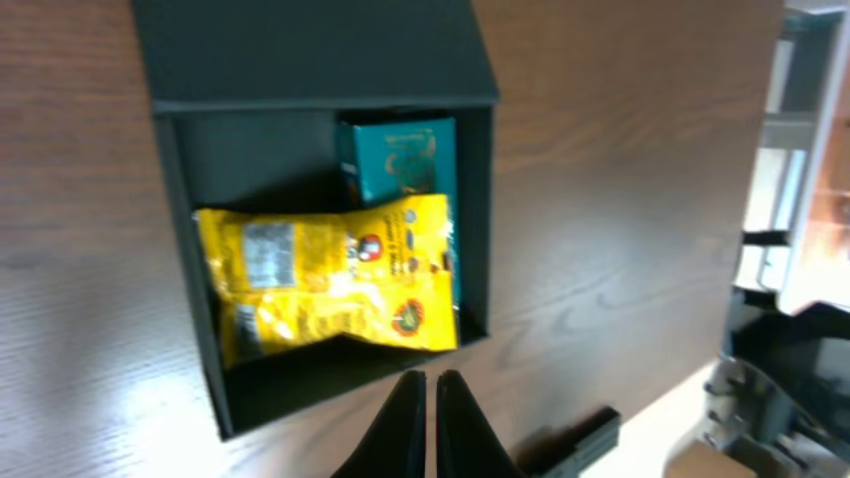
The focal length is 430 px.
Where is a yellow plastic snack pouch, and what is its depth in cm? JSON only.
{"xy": [323, 276], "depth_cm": 27.2}
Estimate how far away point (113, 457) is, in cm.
28.7
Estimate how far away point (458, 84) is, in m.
0.270
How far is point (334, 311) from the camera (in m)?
0.283
